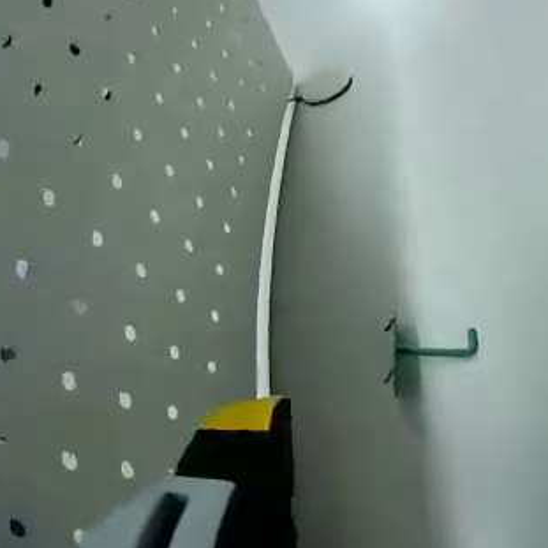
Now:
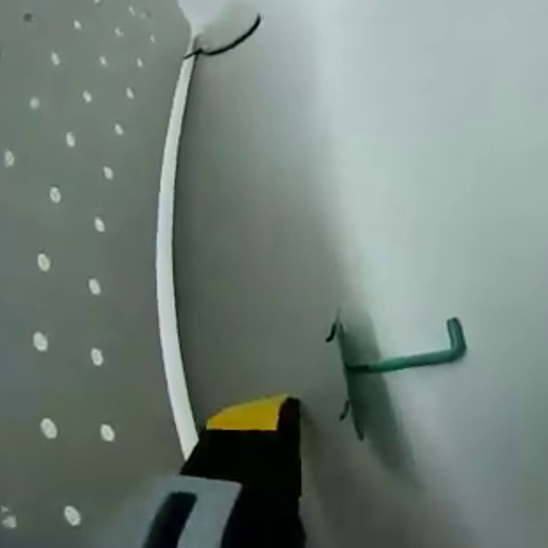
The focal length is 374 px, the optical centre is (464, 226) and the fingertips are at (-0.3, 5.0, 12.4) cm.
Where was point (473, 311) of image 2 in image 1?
[498, 322]
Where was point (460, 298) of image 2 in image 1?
[490, 310]
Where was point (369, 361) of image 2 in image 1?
[410, 347]
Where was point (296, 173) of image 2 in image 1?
[373, 207]
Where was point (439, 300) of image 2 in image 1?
[469, 313]
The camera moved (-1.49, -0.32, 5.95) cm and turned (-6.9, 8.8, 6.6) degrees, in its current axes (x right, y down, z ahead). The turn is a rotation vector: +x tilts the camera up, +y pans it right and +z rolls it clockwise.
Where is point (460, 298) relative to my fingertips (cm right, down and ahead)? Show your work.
In image 1: (490, 310)
Lens distortion: too large to triangulate
Depth by eye ≈ 13.4 cm
Right of the camera = (x − centre x) × depth ÷ focal length = (460 − 464) × 13.4 ÷ 374 = -0.1 cm
Down from the camera = (y − centre y) × depth ÷ focal length = (298 − 226) × 13.4 ÷ 374 = 2.6 cm
Offset = (right, down, depth) − fingertips = (-0.1, 2.6, 13.4) − (-0.3, 5.0, 12.4) = (0.2, -2.4, 1.0) cm
Between the fingers? no
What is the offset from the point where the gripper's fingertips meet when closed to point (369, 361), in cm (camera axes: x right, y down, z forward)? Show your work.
In image 1: (410, 347)
Lens distortion: significant, but it mostly cancels in the depth
Corrected for the turn = (410, 347) rotated by (6.9, -8.8, -6.6) degrees = (364, 311)
Parallax in y = 311 − 361 = -50 px
Pixels from centre = 311 − 226 = 85 px
Depth = (focal length × move down − pixels from centre × move ahead) ÷ parallax = (374 × (-0.32) − 85 × 5.95) ÷ (-50) = (-119.68 − 505.75) ÷ (-50) = -625.43 ÷ (-50) = 12.5 cm
Right of the camera ≈ -3.4 cm
Down from the camera ≈ 4.9 cm
Offset = (right, down, depth) − fingertips = (-3.4, 4.9, 12.5) − (-0.3, 5.0, 12.4) = (-3.1, -0.1, 0.1) cm
Between the fingers? maybe
